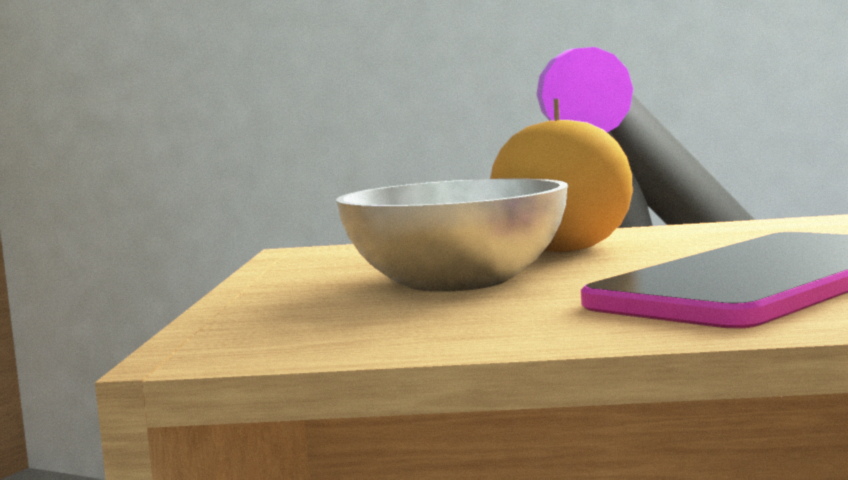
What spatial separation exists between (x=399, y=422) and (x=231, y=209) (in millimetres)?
3279

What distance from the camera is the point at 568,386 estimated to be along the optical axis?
13.13 inches

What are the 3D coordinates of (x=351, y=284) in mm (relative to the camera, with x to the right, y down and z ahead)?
(-31, 19, 481)

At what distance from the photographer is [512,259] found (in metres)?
0.438

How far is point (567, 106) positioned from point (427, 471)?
472 millimetres

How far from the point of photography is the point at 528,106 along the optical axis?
323.3cm

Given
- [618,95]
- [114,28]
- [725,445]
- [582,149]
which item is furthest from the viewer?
[114,28]

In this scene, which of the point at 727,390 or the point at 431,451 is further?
the point at 431,451

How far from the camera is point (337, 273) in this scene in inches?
20.14

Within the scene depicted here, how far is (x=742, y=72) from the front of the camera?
2.925 meters

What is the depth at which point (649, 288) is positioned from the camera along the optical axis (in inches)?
15.22

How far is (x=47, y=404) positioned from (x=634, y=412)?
13.674 ft

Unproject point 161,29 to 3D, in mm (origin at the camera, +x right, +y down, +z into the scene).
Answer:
(-890, -713, 3849)

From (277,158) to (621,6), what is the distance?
1248 mm

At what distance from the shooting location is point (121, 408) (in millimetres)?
341

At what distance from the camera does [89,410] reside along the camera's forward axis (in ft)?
14.143

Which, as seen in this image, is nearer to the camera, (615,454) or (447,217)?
(447,217)
